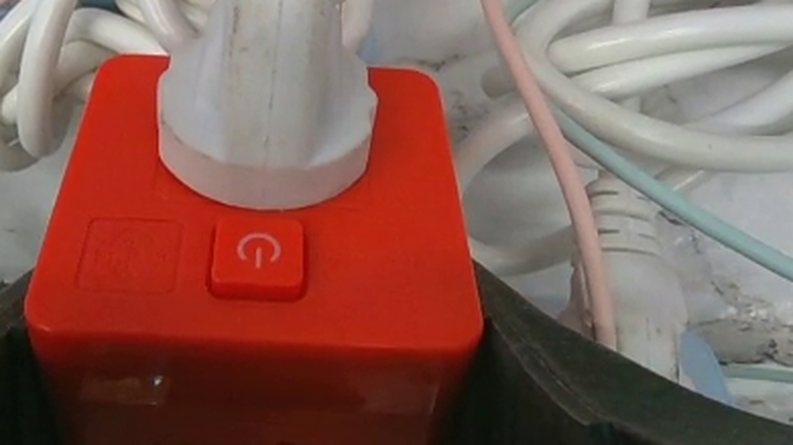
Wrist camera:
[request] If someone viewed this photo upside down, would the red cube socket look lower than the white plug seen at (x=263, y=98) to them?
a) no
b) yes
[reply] a
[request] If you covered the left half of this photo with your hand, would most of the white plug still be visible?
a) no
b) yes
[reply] a
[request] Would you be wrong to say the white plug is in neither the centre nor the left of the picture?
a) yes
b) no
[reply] a
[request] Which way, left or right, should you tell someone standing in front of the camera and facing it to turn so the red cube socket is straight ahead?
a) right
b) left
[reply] a
